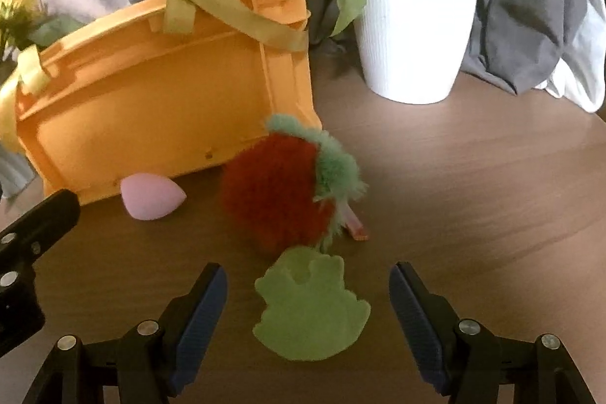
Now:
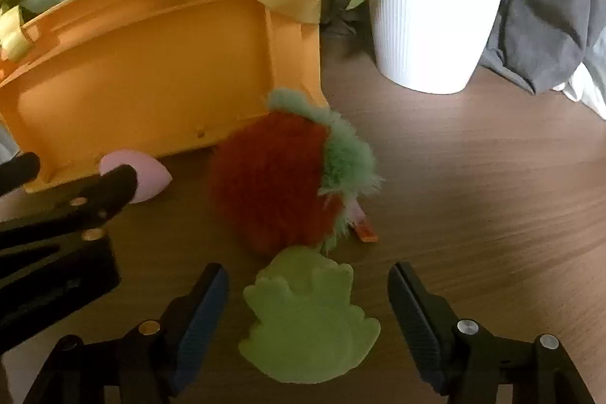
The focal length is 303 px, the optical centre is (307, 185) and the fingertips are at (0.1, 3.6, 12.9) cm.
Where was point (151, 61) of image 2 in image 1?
[161, 93]
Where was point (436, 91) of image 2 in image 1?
[421, 101]
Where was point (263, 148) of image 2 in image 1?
[265, 164]
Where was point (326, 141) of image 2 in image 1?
[317, 156]
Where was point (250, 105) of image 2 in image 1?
[252, 128]
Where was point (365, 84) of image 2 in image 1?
[355, 99]
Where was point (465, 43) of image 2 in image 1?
[445, 54]
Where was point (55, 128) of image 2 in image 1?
[75, 155]
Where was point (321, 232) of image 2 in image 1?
[318, 233]
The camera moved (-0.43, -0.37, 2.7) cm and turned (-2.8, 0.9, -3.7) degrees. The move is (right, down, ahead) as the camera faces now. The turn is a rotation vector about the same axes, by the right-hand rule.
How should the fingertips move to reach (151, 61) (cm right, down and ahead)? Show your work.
In image 1: (161, 93)
Lens distortion: too large to triangulate
Depth by eye ~ 16.5 cm
Right of the camera ~ -10.1 cm
Down from the camera ~ -8.1 cm
From the fingertips = (right, down, depth) - fingertips = (-10.1, -8.1, 16.5) - (0.1, 3.6, 12.9) = (-10.2, -11.7, 3.6) cm
Would closing now pinch that exact spot? no
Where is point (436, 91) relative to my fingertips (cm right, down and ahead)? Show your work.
In image 1: (421, 101)
Lens distortion: too large to triangulate
Depth by eye ~ 27.1 cm
Right of the camera ~ 12.9 cm
Down from the camera ~ -9.4 cm
From the fingertips = (right, down, depth) - fingertips = (12.9, -9.4, 27.1) - (0.1, 3.6, 12.9) = (12.8, -13.0, 14.2) cm
Would closing now pinch that exact spot? no
